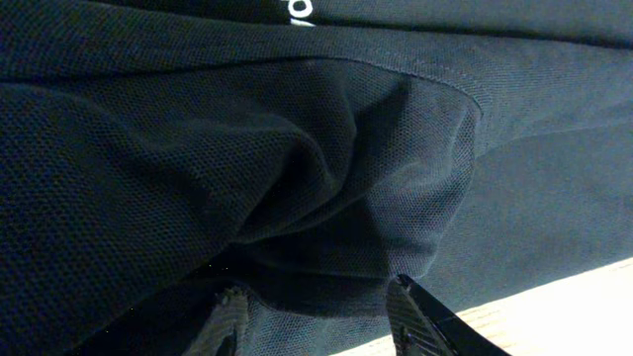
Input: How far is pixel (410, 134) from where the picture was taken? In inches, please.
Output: 3.9 inches or so.
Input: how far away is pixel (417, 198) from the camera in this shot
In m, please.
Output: The camera is 0.112 meters from pixel (417, 198).
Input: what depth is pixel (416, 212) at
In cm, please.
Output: Approximately 11.4 centimeters.
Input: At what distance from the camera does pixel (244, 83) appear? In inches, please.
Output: 3.5 inches, roughly.
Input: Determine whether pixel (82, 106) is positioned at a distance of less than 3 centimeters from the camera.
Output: no
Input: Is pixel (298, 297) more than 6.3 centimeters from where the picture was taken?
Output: yes
